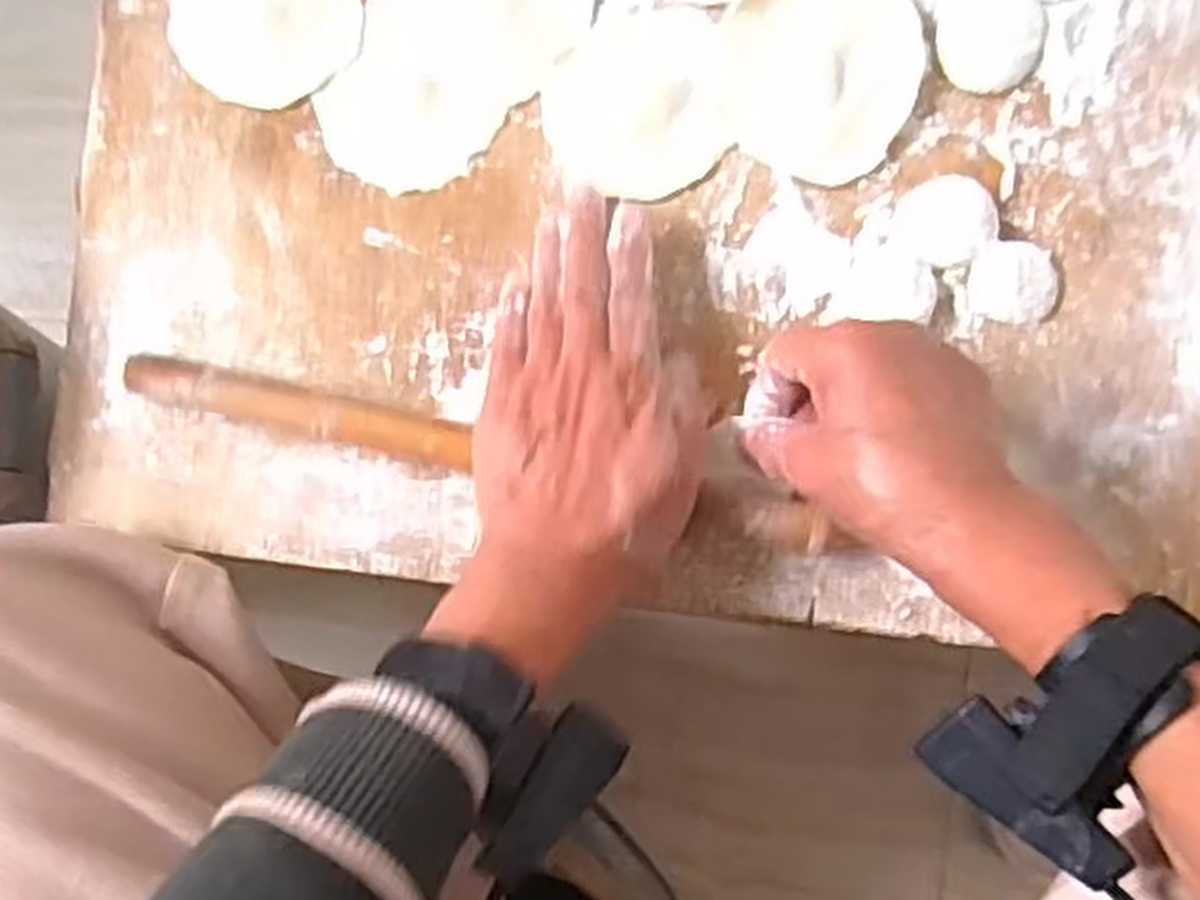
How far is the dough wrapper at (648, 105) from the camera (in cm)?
48.8
